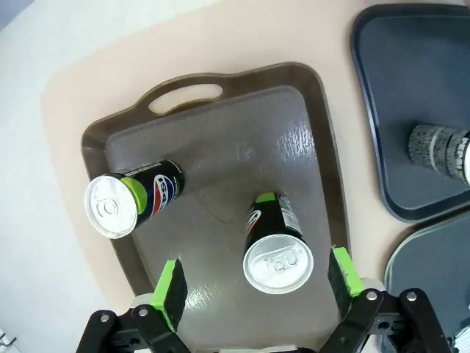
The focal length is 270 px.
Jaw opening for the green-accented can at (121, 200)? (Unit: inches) 1.7 inches.
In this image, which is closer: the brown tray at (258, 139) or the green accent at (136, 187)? The green accent.
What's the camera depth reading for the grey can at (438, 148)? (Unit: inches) 7.8 inches.
